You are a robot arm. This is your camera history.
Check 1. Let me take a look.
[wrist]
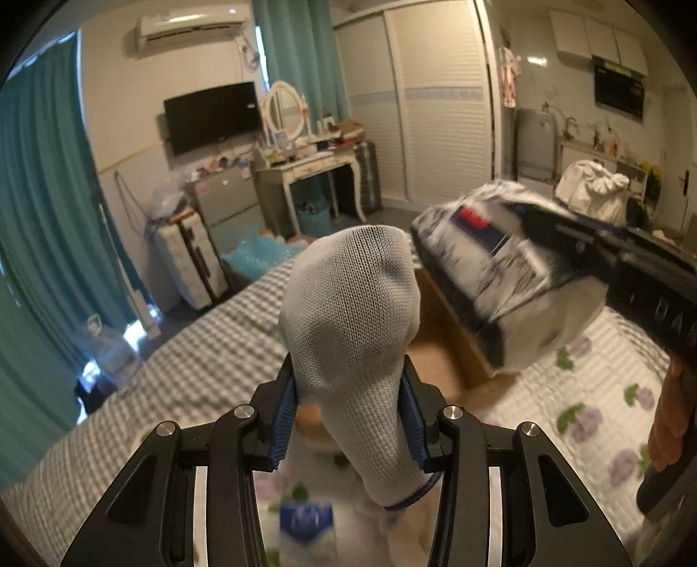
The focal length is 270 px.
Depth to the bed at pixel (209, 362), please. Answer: 0.36 m
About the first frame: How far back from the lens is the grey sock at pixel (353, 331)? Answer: 0.10 m
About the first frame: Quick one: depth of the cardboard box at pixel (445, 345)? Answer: 0.37 m
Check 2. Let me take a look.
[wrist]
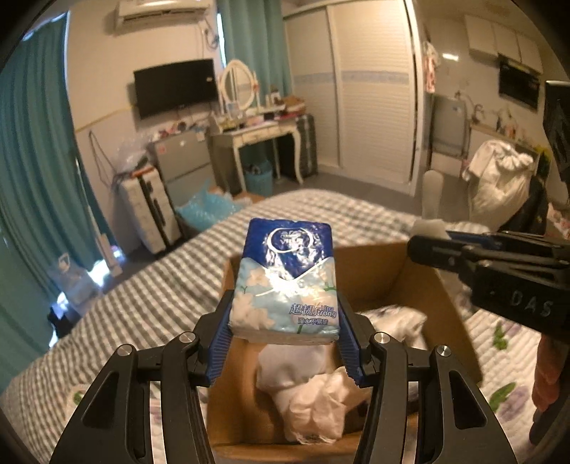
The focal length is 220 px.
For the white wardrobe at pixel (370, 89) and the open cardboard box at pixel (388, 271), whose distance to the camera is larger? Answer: the white wardrobe
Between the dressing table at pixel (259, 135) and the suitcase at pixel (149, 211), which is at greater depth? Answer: the dressing table
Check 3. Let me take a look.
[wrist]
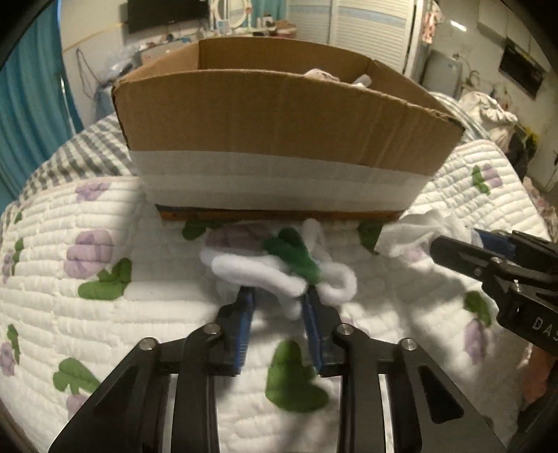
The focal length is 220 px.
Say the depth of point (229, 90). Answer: 0.07 m
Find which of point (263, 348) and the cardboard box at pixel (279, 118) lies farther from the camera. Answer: point (263, 348)
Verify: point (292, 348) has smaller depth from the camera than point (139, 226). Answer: yes
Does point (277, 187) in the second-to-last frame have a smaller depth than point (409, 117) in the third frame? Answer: no
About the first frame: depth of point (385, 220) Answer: 2.30 m
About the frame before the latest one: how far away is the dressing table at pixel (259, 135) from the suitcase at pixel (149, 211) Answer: 1.06 m
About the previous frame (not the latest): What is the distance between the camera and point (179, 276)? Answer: 0.34 m
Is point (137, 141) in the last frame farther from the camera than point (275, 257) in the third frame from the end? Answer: no
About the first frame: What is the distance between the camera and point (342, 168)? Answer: 2.19 m
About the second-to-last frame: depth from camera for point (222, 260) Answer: 0.36 m
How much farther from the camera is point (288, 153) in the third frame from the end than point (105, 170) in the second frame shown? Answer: 0.56 m
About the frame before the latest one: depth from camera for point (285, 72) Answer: 1.97 m
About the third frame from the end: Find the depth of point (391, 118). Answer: 2.03 m
